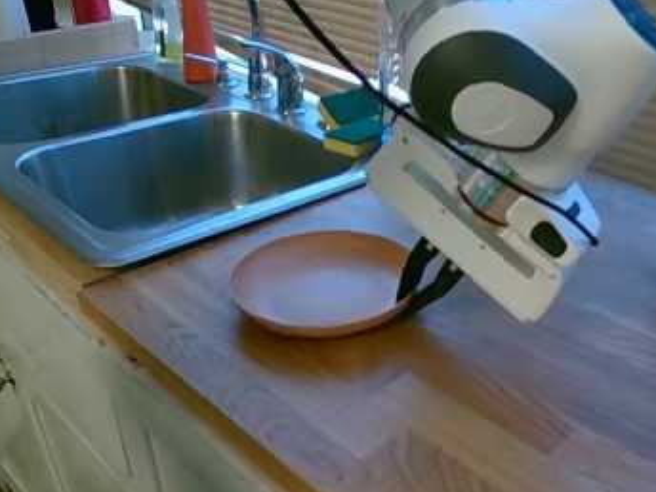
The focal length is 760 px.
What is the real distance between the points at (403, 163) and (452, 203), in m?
0.053
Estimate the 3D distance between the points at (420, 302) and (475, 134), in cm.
23.8
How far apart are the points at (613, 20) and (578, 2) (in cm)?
2.4
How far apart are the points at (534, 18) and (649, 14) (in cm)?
8.3
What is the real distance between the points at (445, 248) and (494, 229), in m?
0.052
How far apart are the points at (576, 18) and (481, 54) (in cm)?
7.0
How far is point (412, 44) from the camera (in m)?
0.478
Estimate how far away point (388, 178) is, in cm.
64.1
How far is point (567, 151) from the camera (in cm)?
53.3
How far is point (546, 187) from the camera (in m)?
0.556
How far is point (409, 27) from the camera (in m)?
0.488
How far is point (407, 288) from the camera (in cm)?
69.8
